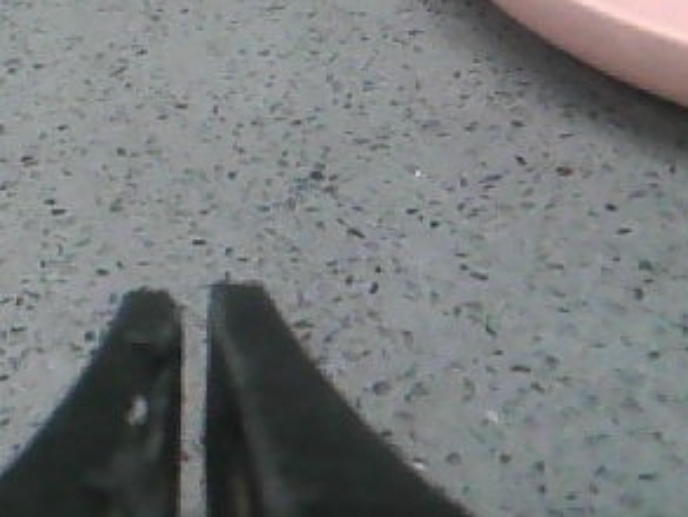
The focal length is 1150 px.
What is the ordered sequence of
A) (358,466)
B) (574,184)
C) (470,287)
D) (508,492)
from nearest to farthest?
(358,466), (508,492), (470,287), (574,184)

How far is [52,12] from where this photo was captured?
0.26m

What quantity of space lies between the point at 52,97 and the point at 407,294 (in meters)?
0.09

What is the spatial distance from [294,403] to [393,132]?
145mm

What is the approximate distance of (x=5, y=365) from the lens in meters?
0.18

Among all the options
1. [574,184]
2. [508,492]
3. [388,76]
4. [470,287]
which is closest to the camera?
[508,492]

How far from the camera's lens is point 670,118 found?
23.9 cm

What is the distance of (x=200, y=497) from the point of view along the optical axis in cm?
11.1

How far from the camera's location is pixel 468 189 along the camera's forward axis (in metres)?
0.22

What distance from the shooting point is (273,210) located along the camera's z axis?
20.9 cm

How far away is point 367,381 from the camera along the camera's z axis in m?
0.18

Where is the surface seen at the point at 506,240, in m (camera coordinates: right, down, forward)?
(0.028, -0.003, 0.208)

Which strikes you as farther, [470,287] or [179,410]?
[470,287]

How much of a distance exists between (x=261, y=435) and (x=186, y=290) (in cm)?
10.9

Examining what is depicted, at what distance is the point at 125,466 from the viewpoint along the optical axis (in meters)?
0.08

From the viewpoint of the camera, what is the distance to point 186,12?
25.9cm

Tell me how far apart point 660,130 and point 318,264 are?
0.263 feet

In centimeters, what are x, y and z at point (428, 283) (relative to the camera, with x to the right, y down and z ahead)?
(1.4, 0.4, 19.8)

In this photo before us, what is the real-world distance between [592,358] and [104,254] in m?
0.08

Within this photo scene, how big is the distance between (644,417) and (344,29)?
11.4 centimetres

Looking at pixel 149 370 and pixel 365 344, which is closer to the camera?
pixel 149 370

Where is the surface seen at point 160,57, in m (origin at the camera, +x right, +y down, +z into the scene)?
(-0.039, -0.043, 0.244)

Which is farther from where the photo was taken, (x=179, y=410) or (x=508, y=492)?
(x=508, y=492)
